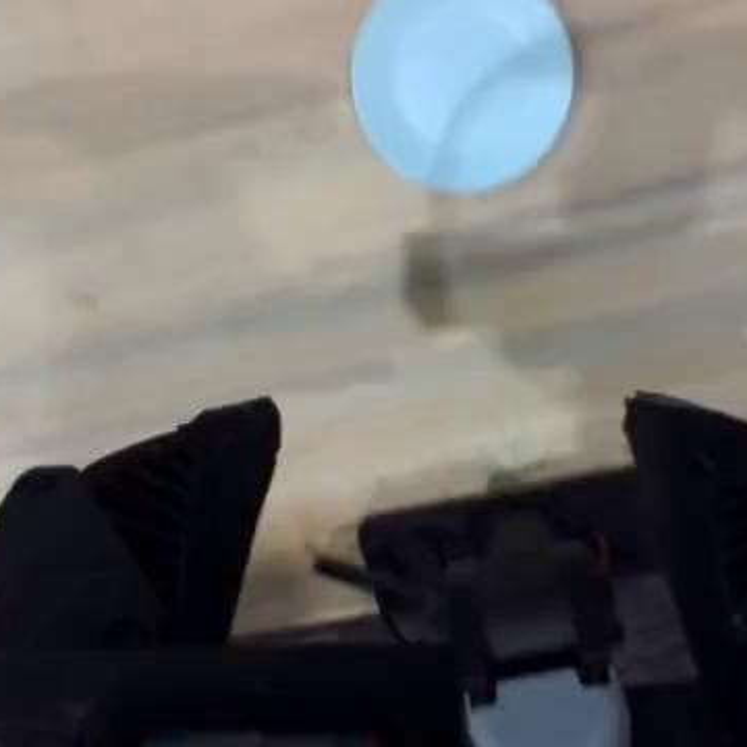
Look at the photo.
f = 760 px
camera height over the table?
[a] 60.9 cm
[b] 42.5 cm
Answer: b
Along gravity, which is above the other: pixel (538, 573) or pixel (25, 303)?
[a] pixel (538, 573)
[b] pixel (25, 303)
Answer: a
